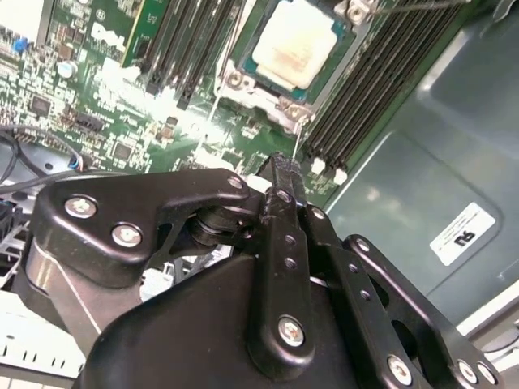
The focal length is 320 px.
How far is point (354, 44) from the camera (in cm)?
20.6
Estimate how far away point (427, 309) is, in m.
0.098
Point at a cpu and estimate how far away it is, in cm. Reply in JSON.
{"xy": [296, 44], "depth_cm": 19.8}
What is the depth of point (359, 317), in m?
0.075
